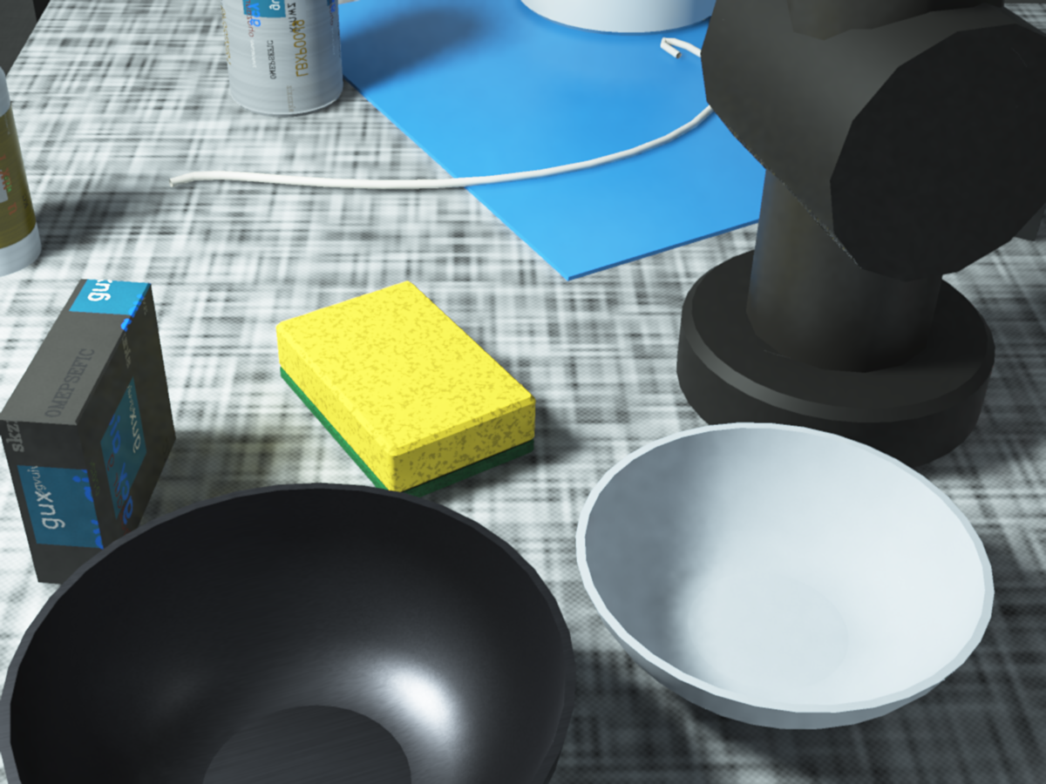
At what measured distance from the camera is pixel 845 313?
0.567 m

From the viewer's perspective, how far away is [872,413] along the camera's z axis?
565mm

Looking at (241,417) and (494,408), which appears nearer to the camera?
(494,408)

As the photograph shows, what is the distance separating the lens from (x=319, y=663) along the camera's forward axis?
489mm

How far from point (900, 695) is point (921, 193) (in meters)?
0.183

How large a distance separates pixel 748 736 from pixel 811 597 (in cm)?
6.8

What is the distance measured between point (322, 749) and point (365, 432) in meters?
0.140

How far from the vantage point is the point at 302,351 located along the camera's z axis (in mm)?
599

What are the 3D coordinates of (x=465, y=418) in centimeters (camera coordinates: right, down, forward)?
(-2.3, 1.0, 56.4)

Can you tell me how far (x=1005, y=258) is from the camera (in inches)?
28.48

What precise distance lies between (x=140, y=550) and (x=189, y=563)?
19 millimetres

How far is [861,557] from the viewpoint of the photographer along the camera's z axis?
1.740 feet

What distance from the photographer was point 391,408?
22.37 inches

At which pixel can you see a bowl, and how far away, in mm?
[783, 574], 534 mm

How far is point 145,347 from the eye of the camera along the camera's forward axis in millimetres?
546

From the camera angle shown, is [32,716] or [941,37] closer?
[32,716]

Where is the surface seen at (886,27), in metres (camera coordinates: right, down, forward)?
(0.125, -0.126, 0.494)

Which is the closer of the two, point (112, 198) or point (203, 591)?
point (203, 591)
